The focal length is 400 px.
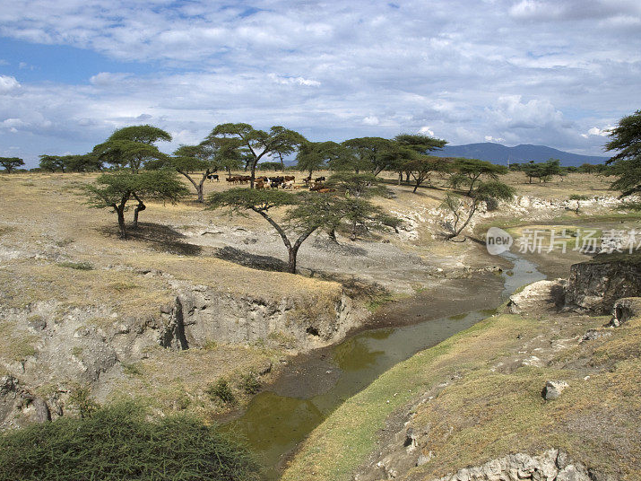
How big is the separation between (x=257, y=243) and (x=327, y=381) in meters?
15.7

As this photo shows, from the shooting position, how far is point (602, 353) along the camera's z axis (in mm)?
10460

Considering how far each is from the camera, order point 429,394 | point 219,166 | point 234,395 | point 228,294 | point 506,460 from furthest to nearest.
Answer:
1. point 219,166
2. point 228,294
3. point 234,395
4. point 429,394
5. point 506,460

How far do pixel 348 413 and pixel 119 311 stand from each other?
897cm

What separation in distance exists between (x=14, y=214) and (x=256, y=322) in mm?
18835

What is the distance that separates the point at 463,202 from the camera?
50.3 metres

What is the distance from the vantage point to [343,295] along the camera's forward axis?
2106 cm

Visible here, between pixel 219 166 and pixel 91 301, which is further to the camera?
pixel 219 166

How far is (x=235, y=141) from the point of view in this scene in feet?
128

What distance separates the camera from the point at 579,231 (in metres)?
42.2

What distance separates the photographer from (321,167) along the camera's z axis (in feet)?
180

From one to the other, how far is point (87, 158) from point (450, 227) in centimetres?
5085

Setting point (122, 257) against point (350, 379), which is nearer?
point (350, 379)

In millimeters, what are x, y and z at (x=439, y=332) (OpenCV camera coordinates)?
(6147, 4730, 20380)

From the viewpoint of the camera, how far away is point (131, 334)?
1434 cm

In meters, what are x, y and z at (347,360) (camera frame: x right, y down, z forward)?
(1.21, 5.36, 17.78)

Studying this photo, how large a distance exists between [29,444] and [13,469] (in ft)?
1.82

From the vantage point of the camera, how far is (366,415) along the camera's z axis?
1229 cm

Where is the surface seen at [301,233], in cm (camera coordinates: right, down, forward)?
(-115, -42, 2449)

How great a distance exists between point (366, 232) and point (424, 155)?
28099mm

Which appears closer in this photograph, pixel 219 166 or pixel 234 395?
pixel 234 395

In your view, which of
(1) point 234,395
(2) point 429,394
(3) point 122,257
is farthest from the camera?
(3) point 122,257

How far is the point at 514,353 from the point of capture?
1373cm
